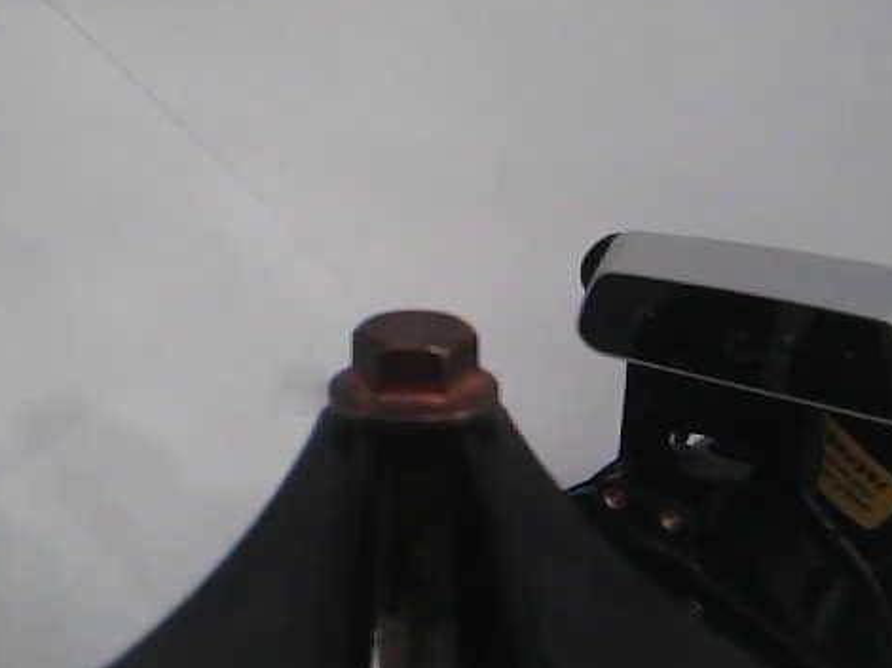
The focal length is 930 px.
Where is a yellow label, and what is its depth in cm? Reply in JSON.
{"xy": [854, 486], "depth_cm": 20.4}
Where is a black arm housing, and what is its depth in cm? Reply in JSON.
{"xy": [743, 574], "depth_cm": 19.3}
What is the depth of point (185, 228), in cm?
65.4
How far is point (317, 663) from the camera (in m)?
0.07
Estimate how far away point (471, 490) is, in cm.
9.5
